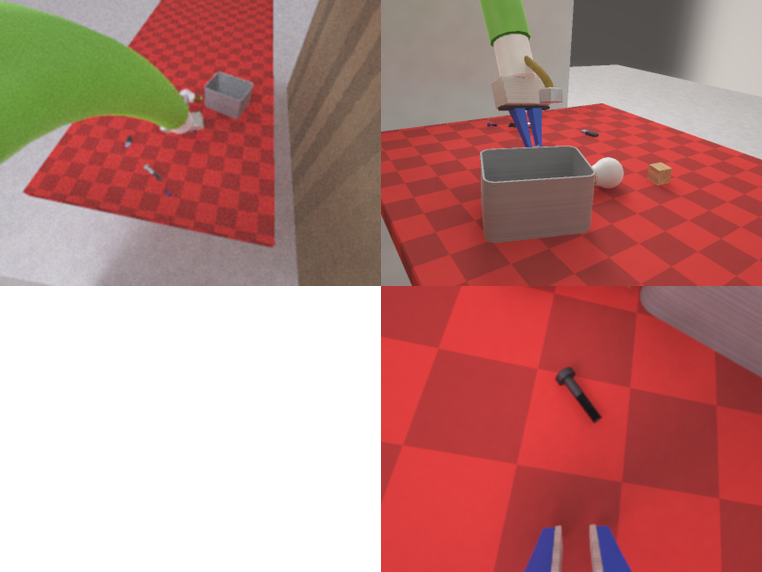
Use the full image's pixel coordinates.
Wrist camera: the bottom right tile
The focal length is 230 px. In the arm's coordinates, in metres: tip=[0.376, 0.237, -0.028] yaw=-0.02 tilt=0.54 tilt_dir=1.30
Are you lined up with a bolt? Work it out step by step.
Bolt: at (577, 392)
Where the gripper would land: (573, 532)
Error right in the image ≈ 0.003 m
Error up in the image ≈ 0.059 m
Image right, in the arm's axes = (cos(yaw), sin(yaw)) = (cos(-0.02), sin(-0.02)) = (1.000, -0.020)
Image up, in the arm's axes = (-sin(yaw), cos(yaw)) = (0.020, 1.000)
Move = error right · image right + error up · image up = 0.003 · (1.000, -0.020) + 0.059 · (0.020, 1.000) = (0.004, 0.059) m
Target = tip + move = (0.376, 0.237) + (0.004, 0.059) = (0.380, 0.296) m
Distance to move = √(0.004² + 0.059²) = 0.059 m
Lined up (within 0.02 m)? 0.059 ≥ 0.02, so no
